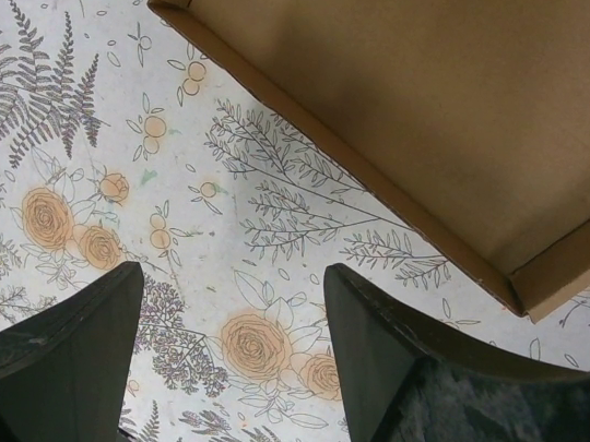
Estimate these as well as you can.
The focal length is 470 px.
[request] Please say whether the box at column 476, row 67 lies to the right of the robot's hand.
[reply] Yes.
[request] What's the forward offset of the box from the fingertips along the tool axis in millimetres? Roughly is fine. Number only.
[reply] 81
